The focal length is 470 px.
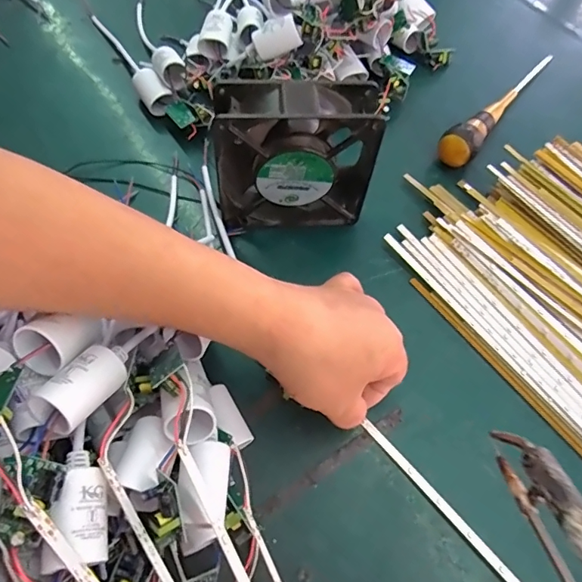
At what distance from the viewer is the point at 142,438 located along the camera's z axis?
0.258m

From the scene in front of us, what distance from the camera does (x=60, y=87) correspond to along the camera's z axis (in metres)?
0.488

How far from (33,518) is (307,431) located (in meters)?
0.176

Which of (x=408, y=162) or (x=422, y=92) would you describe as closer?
(x=408, y=162)

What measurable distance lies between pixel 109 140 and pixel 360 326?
34.6 cm

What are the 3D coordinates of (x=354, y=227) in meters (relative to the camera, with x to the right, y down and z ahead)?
(0.056, -0.056, 0.416)

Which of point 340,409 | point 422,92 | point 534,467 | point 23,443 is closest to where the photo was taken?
point 534,467

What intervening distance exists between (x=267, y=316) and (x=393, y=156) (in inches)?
11.82

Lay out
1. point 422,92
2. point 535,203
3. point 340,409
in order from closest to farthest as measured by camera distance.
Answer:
point 340,409, point 535,203, point 422,92

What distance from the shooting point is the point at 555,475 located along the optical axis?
0.194m

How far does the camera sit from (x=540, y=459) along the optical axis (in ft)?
0.664

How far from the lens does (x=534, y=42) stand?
1.899 feet

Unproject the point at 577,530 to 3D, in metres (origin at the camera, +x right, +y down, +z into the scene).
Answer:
(0.105, 0.088, 0.172)

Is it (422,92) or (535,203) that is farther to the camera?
(422,92)

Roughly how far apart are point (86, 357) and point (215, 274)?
0.082 metres

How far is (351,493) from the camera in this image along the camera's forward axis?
30.9 centimetres

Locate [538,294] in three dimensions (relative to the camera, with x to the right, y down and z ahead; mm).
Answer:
(196, 3, 371)

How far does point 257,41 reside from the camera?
446 millimetres

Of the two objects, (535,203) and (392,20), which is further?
(392,20)

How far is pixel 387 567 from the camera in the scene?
29.1 cm

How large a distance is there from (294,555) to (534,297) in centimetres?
26.1

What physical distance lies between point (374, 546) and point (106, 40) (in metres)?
0.562

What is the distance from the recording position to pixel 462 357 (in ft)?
1.178
